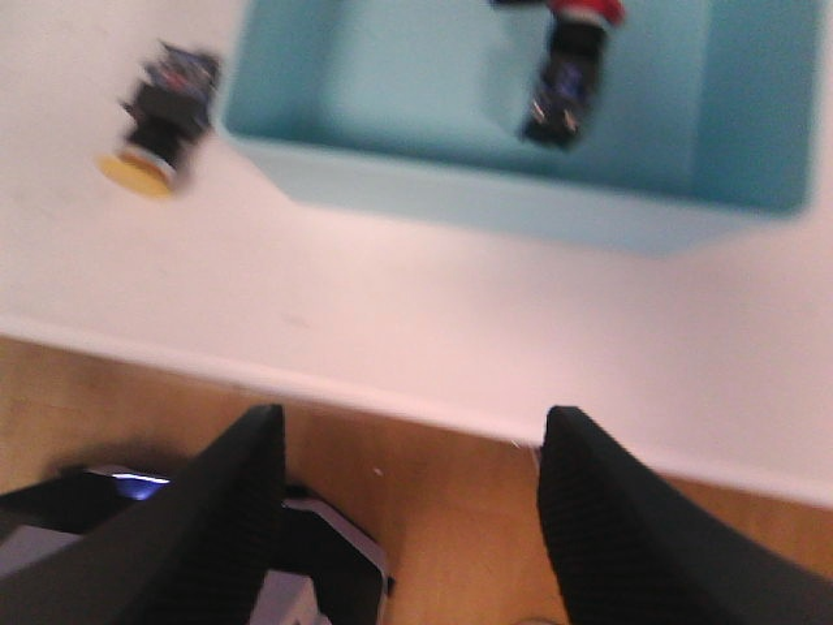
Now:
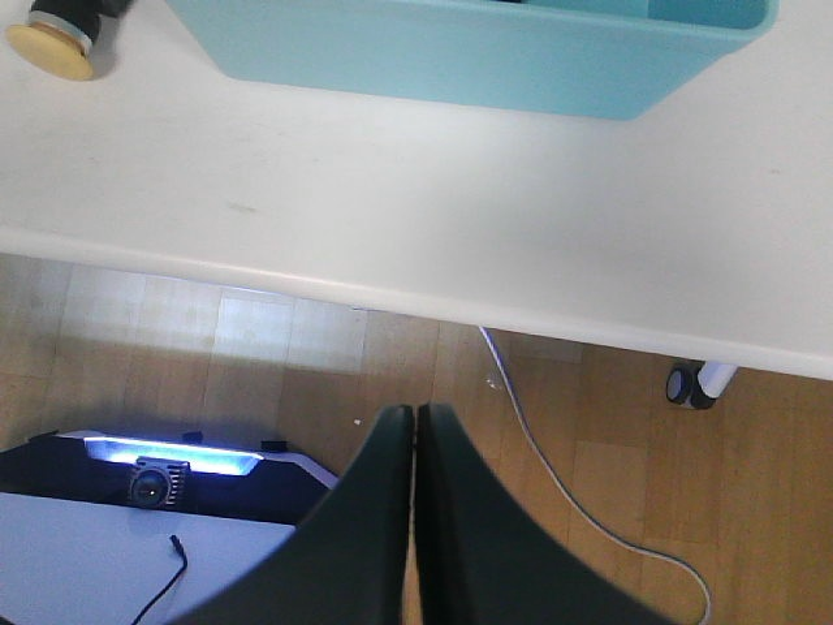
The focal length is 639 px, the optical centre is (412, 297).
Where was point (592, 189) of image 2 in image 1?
[622, 318]
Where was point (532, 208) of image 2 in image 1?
[564, 333]
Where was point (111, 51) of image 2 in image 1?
[189, 176]
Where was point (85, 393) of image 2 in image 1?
[117, 428]
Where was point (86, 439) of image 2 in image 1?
[116, 476]
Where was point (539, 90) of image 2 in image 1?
[575, 232]
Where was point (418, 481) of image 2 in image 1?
on the gripper
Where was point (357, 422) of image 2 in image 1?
[378, 472]
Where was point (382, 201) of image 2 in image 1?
[423, 319]
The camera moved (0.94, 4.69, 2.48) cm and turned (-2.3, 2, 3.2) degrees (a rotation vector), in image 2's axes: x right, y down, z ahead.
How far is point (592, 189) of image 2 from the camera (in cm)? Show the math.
In image 1: (622, 318)
Lens distortion: small
With the camera's turn undone = (622, 318) rotated by (2.3, -2, -3.2) degrees = (598, 281)
Parallax in y = 281 - 189 = 92 px
Pixels from centre = 281 - 297 = -16 px
Depth = (focal length * move down - pixels from centre * move ahead) / parallax = (639 * 4.69 - (-16) * 2.48) / 92 = (2996.91 - (-39.68)) / 92 = 3036.59 / 92 = 33.0 cm
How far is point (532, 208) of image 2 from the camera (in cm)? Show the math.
In image 1: (564, 333)
Lens distortion: small
With the camera's turn undone = (564, 333) rotated by (2.3, -2, -3.2) degrees = (541, 299)
Parallax in y = 299 - 208 = 91 px
Pixels from centre = 299 - 297 = 2 px
Depth = (focal length * move down - pixels from centre * move ahead) / parallax = (639 * 4.69 - 2 * 2.48) / 91 = (2996.91 - 4.96) / 91 = 2991.95 / 91 = 32.9 cm
